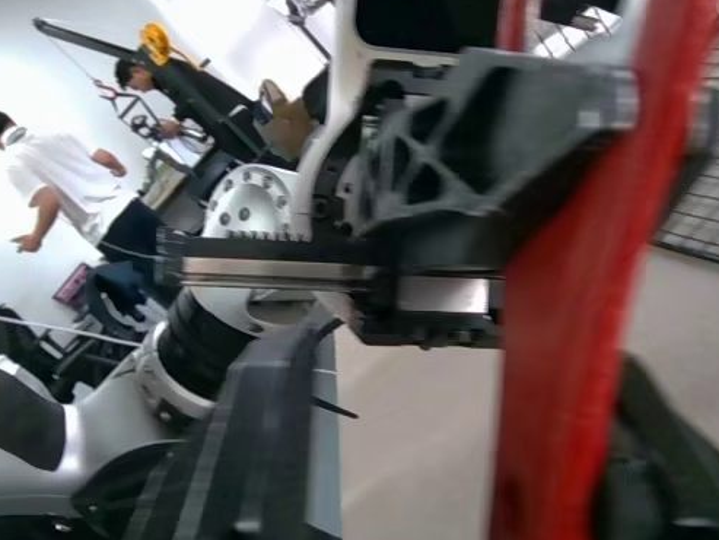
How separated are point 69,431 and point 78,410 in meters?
0.013

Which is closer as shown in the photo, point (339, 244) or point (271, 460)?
point (271, 460)

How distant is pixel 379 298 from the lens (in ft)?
0.368

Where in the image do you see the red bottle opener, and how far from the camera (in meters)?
[587,302], 0.057 meters

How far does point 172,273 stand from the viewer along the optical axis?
4.30 inches

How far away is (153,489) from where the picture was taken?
65 mm

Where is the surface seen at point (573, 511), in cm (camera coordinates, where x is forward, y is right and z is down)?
(6.0, 2.3, 2.6)

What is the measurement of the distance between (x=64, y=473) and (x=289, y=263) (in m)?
0.239

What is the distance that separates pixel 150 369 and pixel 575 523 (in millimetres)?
257

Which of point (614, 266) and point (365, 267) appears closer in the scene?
point (614, 266)

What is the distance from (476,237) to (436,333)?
0.050 m

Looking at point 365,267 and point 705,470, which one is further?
point 365,267

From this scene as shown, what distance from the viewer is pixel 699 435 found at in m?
0.072

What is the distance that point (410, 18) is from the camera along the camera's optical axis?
5.38 inches

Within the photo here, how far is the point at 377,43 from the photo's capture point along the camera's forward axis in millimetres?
139

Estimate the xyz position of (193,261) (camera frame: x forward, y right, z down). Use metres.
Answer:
(0.108, -0.031, -0.002)

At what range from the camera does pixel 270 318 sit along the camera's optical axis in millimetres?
247

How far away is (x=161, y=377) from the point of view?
0.280 m
